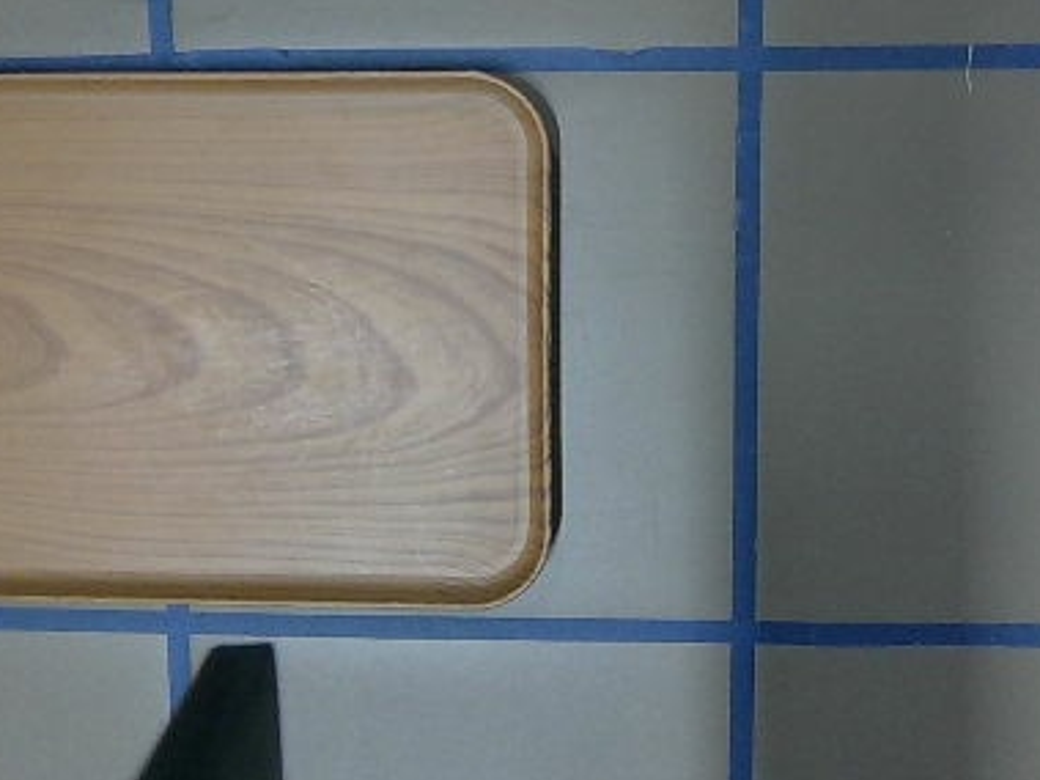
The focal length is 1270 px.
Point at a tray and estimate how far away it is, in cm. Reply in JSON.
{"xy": [171, 339], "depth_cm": 53.5}
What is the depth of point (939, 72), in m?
0.511
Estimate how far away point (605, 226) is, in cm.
52.3
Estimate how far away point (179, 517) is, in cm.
54.1
